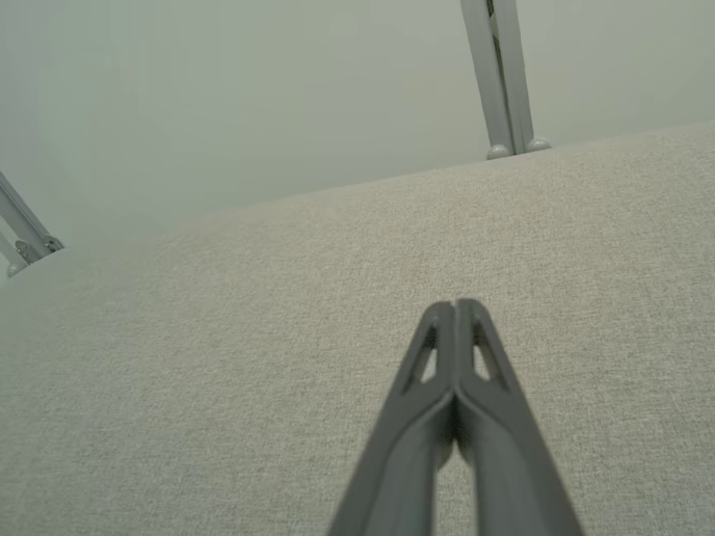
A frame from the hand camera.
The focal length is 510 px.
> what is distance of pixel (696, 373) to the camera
8.8 in
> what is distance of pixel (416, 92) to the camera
32.5 in
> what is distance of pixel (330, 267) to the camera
16.1 in
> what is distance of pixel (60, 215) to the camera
46.6 in
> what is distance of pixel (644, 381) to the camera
9.1 in
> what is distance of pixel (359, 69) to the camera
32.6 in
